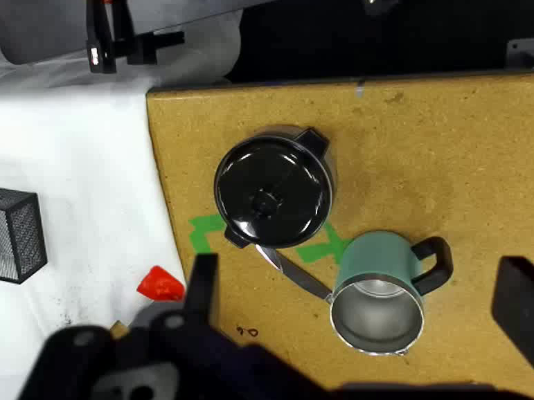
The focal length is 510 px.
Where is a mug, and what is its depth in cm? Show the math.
Location: (365, 324)
Edge pixels: (354, 348), (408, 242)
Size in pixels = sqrt((408 - 354)**2 + (348 - 242)**2) = 119 px
Real size ~ 12.8 cm
Distance = focal length * real size / size in pixels = 510 * 12.8 / 119 = 54.9 cm
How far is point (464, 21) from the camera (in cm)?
109.5
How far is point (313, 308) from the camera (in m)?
0.650
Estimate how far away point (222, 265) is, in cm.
65.4
